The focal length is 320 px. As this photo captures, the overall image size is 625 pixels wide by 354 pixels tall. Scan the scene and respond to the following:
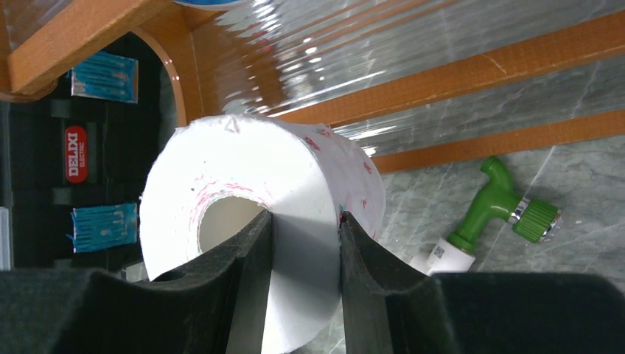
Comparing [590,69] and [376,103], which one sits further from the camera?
[590,69]

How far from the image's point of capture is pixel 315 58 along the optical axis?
412 millimetres

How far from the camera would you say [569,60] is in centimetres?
16.6

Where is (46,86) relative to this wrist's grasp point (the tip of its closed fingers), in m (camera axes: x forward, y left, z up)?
(0.040, 0.157, 0.072)

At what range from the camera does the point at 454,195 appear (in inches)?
13.58

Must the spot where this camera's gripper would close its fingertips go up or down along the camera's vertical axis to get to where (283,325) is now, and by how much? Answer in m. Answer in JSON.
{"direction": "down", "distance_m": 0.048}

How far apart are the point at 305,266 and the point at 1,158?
48.1 cm

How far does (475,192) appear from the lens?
33.5cm

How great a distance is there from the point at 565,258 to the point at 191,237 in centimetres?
33.5

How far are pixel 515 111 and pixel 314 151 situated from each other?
272mm

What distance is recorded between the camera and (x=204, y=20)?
0.954 feet

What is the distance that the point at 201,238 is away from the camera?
15.0cm

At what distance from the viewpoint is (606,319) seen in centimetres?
3.0

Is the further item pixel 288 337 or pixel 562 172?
pixel 562 172

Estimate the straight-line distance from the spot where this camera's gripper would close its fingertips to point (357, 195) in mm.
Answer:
28

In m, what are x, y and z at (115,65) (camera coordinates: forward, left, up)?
(0.456, 0.293, 0.159)

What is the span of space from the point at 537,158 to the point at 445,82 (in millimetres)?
178

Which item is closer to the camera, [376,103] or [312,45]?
[376,103]

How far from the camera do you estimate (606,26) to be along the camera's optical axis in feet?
0.53

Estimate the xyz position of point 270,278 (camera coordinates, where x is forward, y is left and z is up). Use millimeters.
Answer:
(131, 20, -42)

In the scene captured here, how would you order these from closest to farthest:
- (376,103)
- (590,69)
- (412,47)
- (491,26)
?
(376,103)
(590,69)
(491,26)
(412,47)

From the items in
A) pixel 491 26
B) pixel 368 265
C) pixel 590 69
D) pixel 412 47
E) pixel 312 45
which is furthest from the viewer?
pixel 312 45

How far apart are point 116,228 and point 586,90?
23.85 inches

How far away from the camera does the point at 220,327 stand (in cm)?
7.0

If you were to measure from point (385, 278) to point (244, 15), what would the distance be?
0.48 metres

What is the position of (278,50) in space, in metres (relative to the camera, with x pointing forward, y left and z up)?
(0.436, 0.054, 0.171)

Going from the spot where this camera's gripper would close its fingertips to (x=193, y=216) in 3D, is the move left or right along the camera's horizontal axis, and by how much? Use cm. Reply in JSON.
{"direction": "left", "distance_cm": 5.2}
